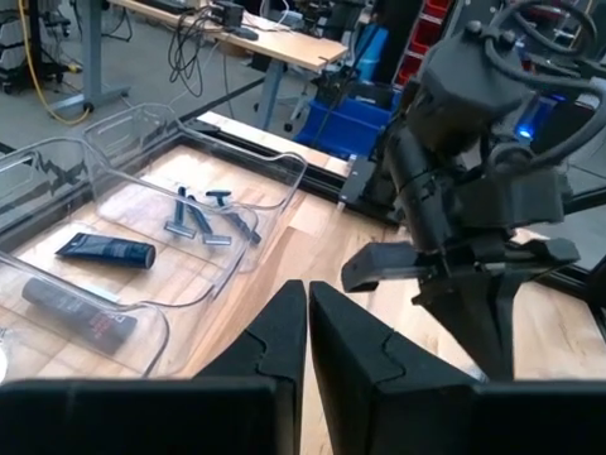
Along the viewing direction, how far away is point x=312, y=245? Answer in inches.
Point x=312, y=245 sits about 23.2 in away.
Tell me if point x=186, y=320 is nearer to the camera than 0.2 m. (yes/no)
no
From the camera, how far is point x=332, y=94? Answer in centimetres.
The camera is 235.1 cm from point x=332, y=94.
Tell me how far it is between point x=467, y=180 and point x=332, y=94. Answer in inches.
roughly 85.7 in
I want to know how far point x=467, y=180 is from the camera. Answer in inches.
It's 11.7 in away.
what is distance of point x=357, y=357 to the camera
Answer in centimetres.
Somewhere near 6.8 cm.
